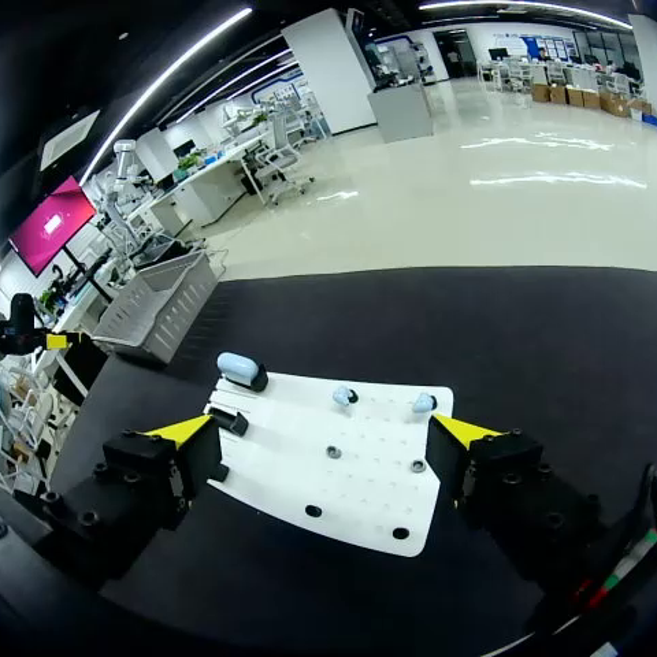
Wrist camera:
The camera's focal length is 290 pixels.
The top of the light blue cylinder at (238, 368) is 5.3 cm above the table.
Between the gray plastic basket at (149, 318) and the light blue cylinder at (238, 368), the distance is 48.9 cm.
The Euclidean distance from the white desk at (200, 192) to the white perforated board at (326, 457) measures 397.4 cm.
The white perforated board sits 25.4 cm from the camera.
